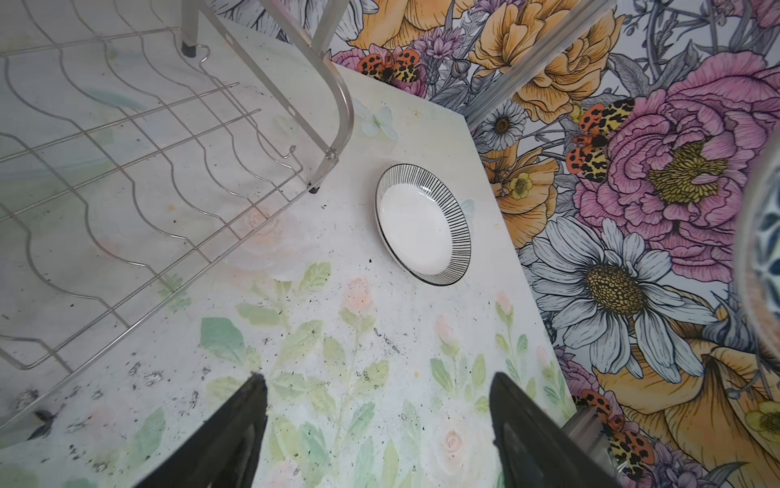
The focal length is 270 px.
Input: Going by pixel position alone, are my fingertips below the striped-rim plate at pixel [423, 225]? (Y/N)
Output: Y.
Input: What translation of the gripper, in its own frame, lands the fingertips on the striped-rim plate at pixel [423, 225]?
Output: Right 7.4 centimetres / down 11.5 centimetres / forward 38.2 centimetres.
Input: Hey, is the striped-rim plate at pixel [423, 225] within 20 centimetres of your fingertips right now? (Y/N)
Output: N.
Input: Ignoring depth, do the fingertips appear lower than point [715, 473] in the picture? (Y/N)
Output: N.
